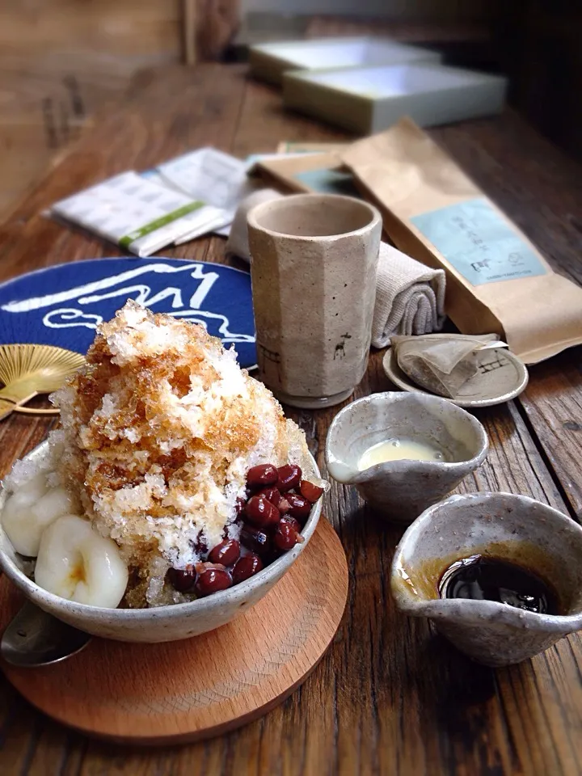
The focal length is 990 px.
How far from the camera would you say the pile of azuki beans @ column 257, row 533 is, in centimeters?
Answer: 43.4 centimeters.
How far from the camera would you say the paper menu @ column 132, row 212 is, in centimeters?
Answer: 80.6 centimeters.
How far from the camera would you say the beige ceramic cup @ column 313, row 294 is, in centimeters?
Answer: 54.6 centimeters.
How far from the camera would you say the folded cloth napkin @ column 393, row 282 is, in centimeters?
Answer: 62.2 centimeters.
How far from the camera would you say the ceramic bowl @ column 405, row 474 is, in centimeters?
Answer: 47.3 centimeters.
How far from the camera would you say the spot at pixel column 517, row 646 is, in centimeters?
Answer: 41.7 centimeters.
